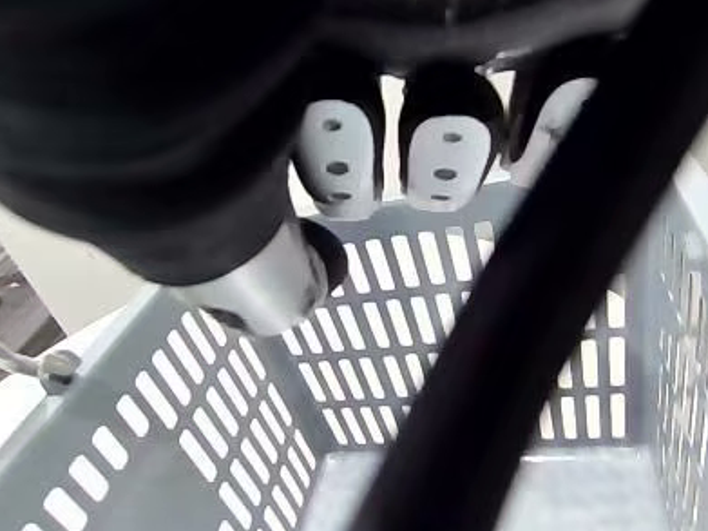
> What's the extra depth of the point at (x=299, y=426) beyond the point at (x=699, y=388)?
151 mm
> What's the extra depth of the point at (x=703, y=385) beyond the point at (x=297, y=229)?
111 mm
> What's the extra depth of the point at (x=554, y=475) beyond the point at (x=187, y=144)?
292 mm
> Tell me how far into the scene the point at (x=442, y=240) sits, measured from the camera.
310 mm
> need distance the point at (x=703, y=385) to the point at (x=299, y=426)
236 mm
